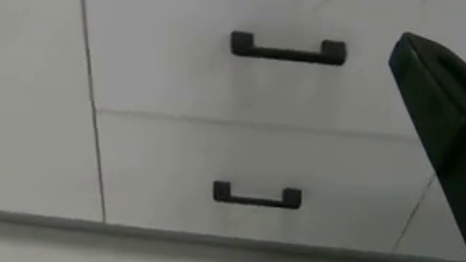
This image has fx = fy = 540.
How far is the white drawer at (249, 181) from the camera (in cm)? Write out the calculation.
True size ≈ 35.5 cm
Endpoints: (103, 168), (417, 198)
Size in pixels = √((417 − 103)² + (198 − 168)²) = 315 px
Distance from the camera = focal length × true size ÷ size in pixels = 540 × 35.5 ÷ 315 = 60.9 cm
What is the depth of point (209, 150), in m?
0.586
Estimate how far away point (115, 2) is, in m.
0.478
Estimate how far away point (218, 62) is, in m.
0.508
